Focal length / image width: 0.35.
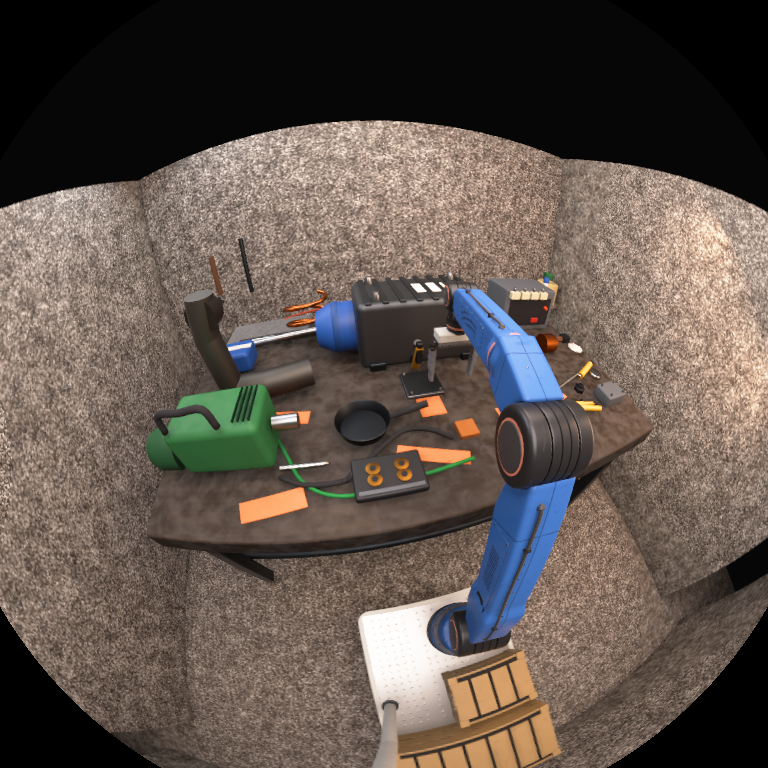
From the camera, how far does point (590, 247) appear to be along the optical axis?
1156mm

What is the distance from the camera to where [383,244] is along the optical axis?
1358 millimetres

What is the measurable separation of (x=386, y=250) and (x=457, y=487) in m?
1.282

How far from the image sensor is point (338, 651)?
0.753 metres

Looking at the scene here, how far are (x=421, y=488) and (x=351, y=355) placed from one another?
2.086 ft

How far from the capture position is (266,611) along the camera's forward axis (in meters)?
0.875

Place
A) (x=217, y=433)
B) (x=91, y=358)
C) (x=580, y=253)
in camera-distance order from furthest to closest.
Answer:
1. (x=580, y=253)
2. (x=91, y=358)
3. (x=217, y=433)

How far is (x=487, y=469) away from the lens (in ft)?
2.111

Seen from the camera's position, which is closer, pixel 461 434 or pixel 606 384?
pixel 461 434

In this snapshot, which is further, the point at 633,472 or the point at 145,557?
the point at 633,472

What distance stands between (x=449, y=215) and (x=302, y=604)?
7.182ft

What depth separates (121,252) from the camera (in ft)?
2.486

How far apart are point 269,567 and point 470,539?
1056 mm

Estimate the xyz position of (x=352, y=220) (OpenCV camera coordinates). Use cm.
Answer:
(-16.8, -87.3, 124.0)

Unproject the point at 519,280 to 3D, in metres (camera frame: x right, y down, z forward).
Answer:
(0.703, -0.537, 1.196)

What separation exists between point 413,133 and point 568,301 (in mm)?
1443

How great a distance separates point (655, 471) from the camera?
0.874 meters

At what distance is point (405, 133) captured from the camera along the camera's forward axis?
37.61 inches

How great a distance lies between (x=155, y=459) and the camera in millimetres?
584

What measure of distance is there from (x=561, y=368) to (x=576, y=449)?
34.81 inches

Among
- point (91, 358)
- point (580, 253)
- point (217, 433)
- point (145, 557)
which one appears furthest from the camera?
point (580, 253)

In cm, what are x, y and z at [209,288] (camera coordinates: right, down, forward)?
(-103.3, -56.5, 128.2)
